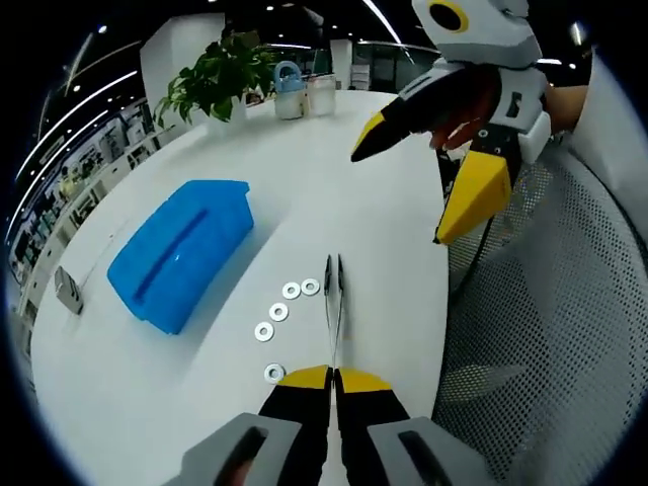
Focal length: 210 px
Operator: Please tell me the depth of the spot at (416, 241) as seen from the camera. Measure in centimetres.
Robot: 21.2
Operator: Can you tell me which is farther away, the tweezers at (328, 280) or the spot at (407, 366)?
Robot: tweezers at (328, 280)
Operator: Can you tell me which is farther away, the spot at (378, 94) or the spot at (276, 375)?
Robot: spot at (378, 94)
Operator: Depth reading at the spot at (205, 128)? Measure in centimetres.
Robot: 69.2
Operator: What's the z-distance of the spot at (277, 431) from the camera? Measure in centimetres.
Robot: 4.7
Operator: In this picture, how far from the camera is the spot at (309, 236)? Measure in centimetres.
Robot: 22.1
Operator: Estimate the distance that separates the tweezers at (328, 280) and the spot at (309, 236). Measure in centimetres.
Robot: 6.1
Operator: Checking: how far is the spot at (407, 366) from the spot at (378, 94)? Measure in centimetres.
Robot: 139.0
